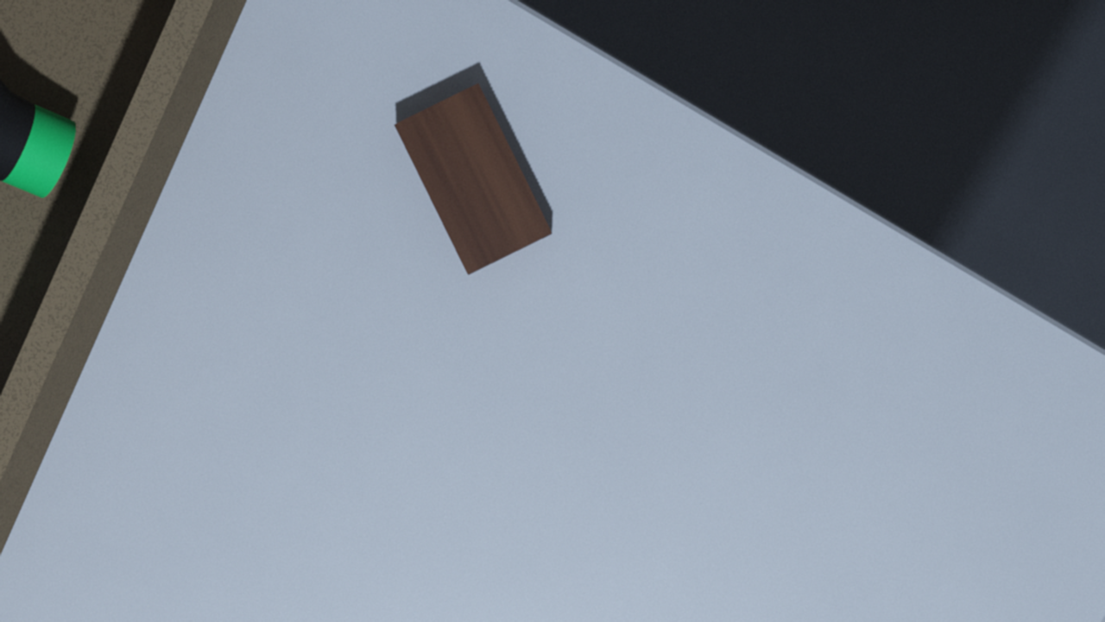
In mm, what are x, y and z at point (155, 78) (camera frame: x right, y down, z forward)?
(-135, -79, 1005)

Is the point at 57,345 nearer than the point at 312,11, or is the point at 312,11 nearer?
the point at 57,345

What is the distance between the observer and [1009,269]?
6.579 ft

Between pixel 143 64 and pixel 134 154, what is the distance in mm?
81

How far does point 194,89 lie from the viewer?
1.050 m

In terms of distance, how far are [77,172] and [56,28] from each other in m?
0.053

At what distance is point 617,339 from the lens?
108.0 cm

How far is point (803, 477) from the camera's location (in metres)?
1.079

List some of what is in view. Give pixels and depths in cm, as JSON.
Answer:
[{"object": "block", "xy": [473, 179], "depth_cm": 106.2}]

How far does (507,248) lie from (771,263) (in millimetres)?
98

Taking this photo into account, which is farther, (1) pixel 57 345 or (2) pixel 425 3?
(2) pixel 425 3

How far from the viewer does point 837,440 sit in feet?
3.542

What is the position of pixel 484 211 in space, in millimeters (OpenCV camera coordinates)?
(-24, -36, 1062)

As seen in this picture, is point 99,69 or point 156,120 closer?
point 156,120

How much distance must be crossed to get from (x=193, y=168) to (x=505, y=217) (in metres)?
0.117

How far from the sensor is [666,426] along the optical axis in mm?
1080

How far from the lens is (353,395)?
1080 mm

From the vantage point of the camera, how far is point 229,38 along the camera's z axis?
1078 mm
